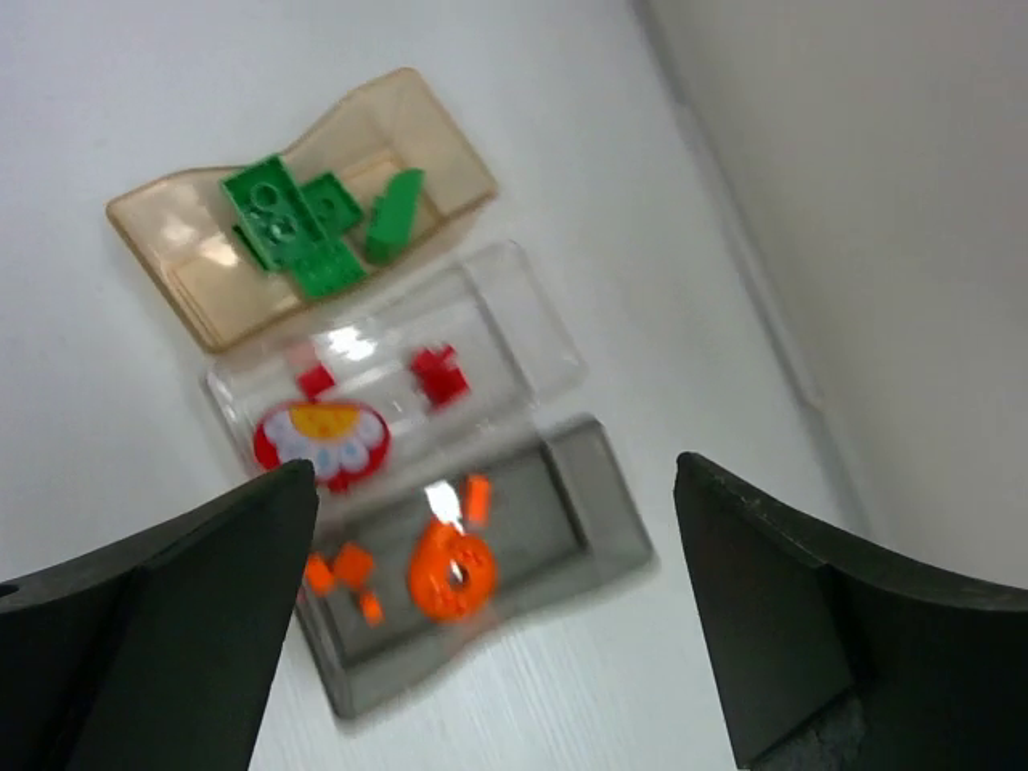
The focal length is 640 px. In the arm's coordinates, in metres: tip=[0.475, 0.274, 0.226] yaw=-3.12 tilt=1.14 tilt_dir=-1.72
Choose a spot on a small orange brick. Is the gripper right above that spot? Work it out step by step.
Small orange brick: at (350, 569)
Going straight down, the gripper lands at: (384, 513)
Gap right in the image ~ -0.017 m
Gap up in the image ~ -0.029 m
Image right, in the arm's axes = (cos(yaw), sin(yaw)) = (cos(-3.12), sin(-3.12)) = (-1.000, -0.022)
Image up, in the arm's axes = (-sin(yaw), cos(yaw)) = (0.022, -1.000)
Move = gap right * image right + gap up * image up = -0.017 * (-1.000, -0.022) + (-0.029) * (0.022, -1.000) = (0.016, 0.029) m
Target = tip + move = (0.475, 0.274) + (0.016, 0.029) = (0.491, 0.303) m
Distance to move = sqrt(0.016**2 + 0.029**2) = 0.033 m
Lined up (within 0.02 m)? 0.033 >= 0.02, so no
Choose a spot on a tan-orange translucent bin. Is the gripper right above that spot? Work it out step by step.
Tan-orange translucent bin: at (391, 127)
Going straight down, the gripper lands at: (384, 513)
Gap right in the image ~ -0.007 m
Gap up in the image ~ 0.211 m
Image right, in the arm's axes = (cos(yaw), sin(yaw)) = (cos(-3.12), sin(-3.12)) = (-1.000, -0.022)
Image up, in the arm's axes = (-sin(yaw), cos(yaw)) = (0.022, -1.000)
Move = gap right * image right + gap up * image up = -0.007 * (-1.000, -0.022) + 0.211 * (0.022, -1.000) = (0.012, -0.211) m
Target = tip + move = (0.475, 0.274) + (0.012, -0.211) = (0.487, 0.063) m
Distance to move = sqrt(0.012**2 + (-0.211)**2) = 0.211 m
Lined up (within 0.02 m)? 0.211 >= 0.02, so no
